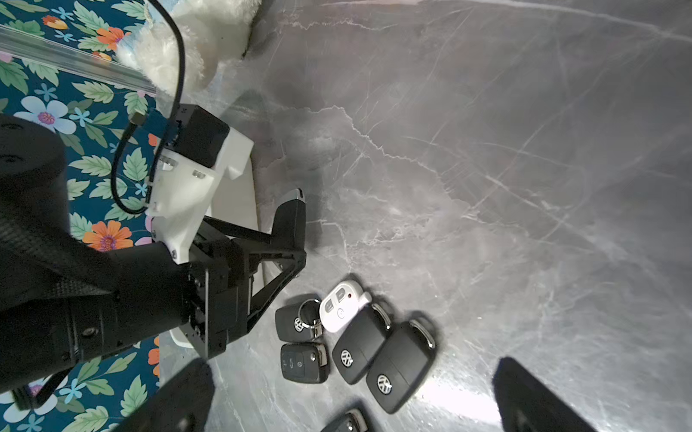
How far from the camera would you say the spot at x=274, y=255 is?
approximately 21.7 centimetres

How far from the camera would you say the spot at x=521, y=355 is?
approximately 17.5 centimetres

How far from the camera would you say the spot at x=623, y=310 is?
approximately 14.7 centimetres

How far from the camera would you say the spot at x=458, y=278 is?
approximately 20.0 centimetres

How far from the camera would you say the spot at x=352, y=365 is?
approximately 24.1 centimetres

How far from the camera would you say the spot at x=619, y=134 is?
approximately 14.9 centimetres

